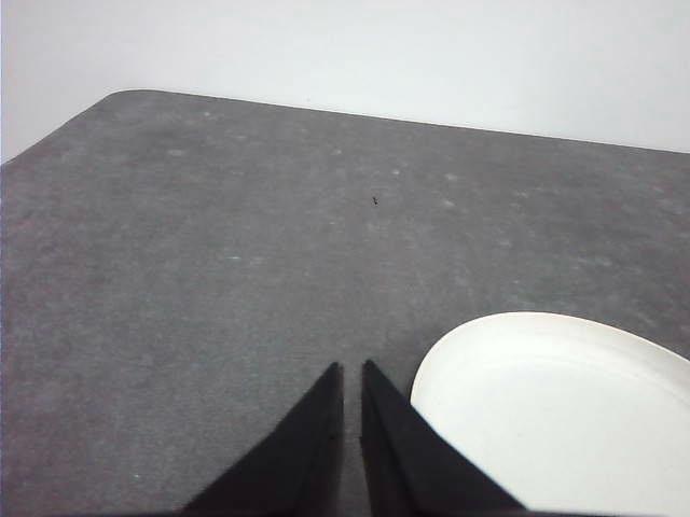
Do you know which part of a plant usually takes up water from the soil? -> The roots usually take up water from the soil.
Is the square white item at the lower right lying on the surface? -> The white item at the lower right is on the surface, but its edge is rounded rather than square.
Which one's further back, the surface at column 548, row 117 or the surface at column 620, row 203? -> surface at column 548, row 117
I need to know if the white plate at column 560, row 415 is closer than 24 inches to the camera. Answer yes or no. -> yes
How far from the camera would you say the surface at column 349, row 363 is, in inches? Just the number. -> 12
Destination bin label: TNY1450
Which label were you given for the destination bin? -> The destination bin label is TNY1450.
What distance is the surface at column 81, row 25 from the camera at, in inches? Just the number. -> 25
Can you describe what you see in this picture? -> I see a dark gray, lightly speckled surface with a white, rounded plate-like item at the lower right, my dark gripper fingers at the bottom, and a pale background behind.
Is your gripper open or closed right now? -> My gripper looks closed, with its two dark fingers nearly touching.
